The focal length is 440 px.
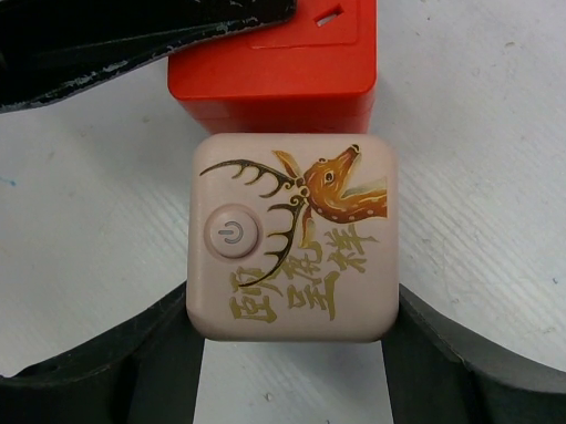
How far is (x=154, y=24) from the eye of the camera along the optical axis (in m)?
0.11

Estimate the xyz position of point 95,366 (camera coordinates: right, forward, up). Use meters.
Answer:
(-0.033, 0.076, -0.027)

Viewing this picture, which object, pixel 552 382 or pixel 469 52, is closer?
pixel 552 382

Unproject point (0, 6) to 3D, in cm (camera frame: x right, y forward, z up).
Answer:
(-5.9, 9.5, 4.3)

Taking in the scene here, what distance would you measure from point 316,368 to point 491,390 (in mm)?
152

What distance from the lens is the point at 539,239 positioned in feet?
0.61

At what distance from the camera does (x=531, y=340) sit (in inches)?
7.26

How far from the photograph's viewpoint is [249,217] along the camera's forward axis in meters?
0.11

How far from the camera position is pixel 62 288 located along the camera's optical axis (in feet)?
0.75

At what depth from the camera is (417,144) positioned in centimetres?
20.0

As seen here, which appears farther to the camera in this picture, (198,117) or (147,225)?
(147,225)

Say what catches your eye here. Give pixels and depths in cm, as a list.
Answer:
- pink cube plug (291, 236): 11.3 cm

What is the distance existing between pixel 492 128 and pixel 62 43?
0.17 metres

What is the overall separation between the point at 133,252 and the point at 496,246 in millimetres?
175

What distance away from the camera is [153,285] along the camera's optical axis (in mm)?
220

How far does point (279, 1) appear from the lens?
0.12m

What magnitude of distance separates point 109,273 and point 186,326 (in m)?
0.12

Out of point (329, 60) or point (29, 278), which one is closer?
point (329, 60)
